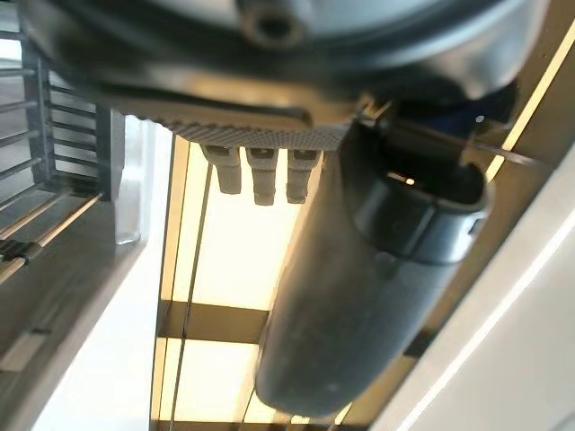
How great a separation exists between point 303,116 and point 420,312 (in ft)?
0.178

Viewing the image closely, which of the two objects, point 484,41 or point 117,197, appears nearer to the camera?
point 484,41

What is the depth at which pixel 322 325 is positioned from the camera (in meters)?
0.072

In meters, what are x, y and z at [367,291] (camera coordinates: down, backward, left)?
(0.015, -0.062, -0.015)

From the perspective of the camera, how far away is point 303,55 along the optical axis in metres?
0.046

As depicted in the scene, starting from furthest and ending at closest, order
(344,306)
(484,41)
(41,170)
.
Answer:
(41,170)
(344,306)
(484,41)

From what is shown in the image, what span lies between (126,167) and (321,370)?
390 mm

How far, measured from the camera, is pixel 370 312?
2.57 inches

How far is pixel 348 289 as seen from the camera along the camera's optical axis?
0.064m

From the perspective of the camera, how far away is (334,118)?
63 millimetres

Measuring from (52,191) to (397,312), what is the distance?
429 mm

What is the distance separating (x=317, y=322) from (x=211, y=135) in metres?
0.062

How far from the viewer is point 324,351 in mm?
76

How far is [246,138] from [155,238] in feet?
1.663

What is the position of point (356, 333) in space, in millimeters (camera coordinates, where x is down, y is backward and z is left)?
(28, -70, -15)

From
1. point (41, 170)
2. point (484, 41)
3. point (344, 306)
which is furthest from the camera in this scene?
point (41, 170)

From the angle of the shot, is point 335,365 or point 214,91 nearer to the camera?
point 214,91

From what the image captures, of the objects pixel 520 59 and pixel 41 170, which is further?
pixel 41 170

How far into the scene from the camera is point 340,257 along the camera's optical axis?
0.061 metres

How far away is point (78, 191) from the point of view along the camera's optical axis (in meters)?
0.359

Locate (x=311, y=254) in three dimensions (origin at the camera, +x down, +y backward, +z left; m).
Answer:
(0.007, -0.066, -0.003)

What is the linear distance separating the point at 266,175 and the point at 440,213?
0.327 ft

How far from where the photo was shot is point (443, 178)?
5.3 centimetres
